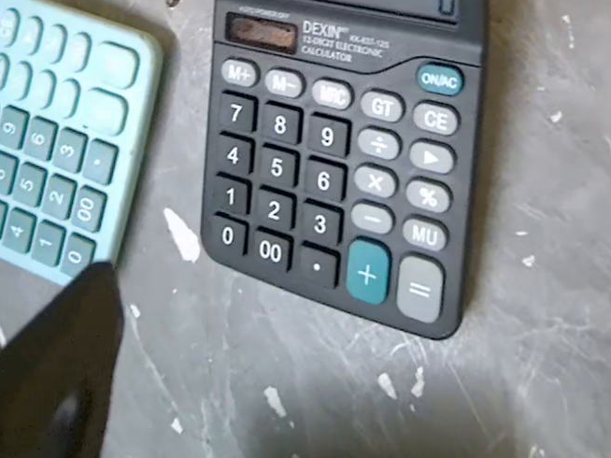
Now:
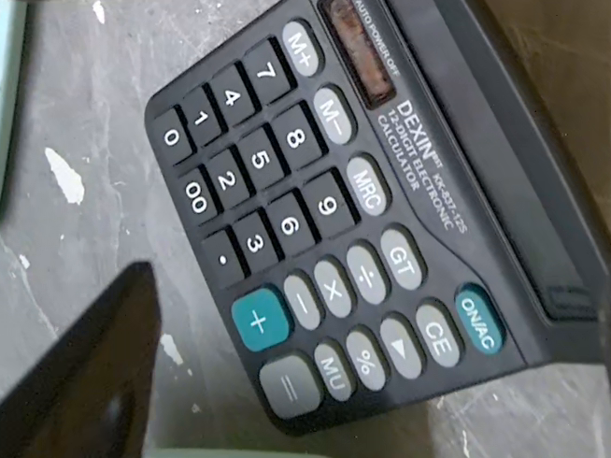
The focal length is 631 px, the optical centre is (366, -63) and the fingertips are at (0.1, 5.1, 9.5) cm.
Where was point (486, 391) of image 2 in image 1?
[570, 457]
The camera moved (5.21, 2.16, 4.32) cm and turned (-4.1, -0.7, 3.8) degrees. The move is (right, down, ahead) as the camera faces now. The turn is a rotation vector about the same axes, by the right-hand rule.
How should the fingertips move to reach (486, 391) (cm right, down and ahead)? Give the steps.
In image 1: (570, 457)
Lens distortion: small
Corrected for the turn = (570, 457) rotated by (4.1, 0.7, -3.8) degrees = (598, 373)
Parallax in x = 598 - 486 = 112 px
Pixels from centre = 598 - 366 = 232 px
Depth = (focal length * move right - pixels from centre * move ahead) / parallax = (631 * 5.21 - 232 * 4.32) / 112 = (3287.51 - 1002.24) / 112 = 2285.27 / 112 = 20.4 cm
Right of the camera: about 3.8 cm
Down from the camera: about 13.7 cm
From the fingertips = (right, down, depth) - fingertips = (3.8, 13.7, 20.4) - (0.1, 5.1, 9.5) = (3.7, 8.6, 10.9) cm
If I closed now, would that point be between the fingertips? no
